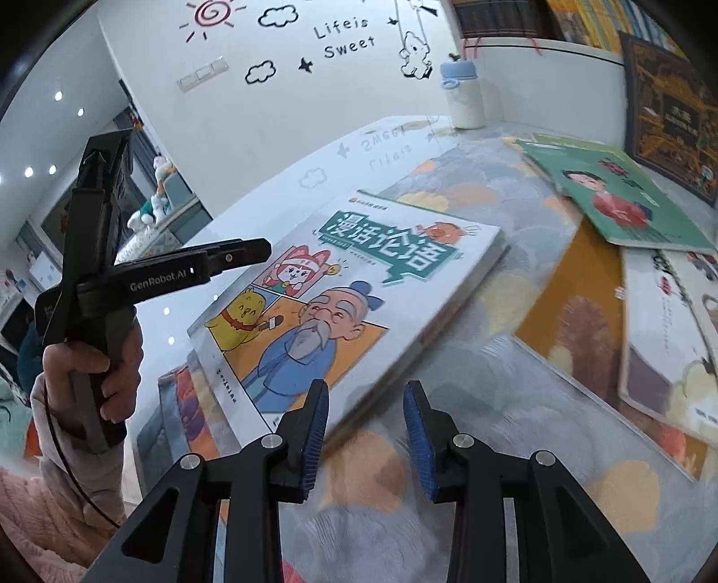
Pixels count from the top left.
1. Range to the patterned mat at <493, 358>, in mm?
135 mm
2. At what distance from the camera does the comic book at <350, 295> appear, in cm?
18.0 cm
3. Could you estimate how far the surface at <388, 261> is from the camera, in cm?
18.8 cm
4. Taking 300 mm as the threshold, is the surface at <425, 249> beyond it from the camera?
No
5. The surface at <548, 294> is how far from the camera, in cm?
14.1 cm
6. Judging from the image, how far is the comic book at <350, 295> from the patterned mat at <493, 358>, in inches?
3.8 in
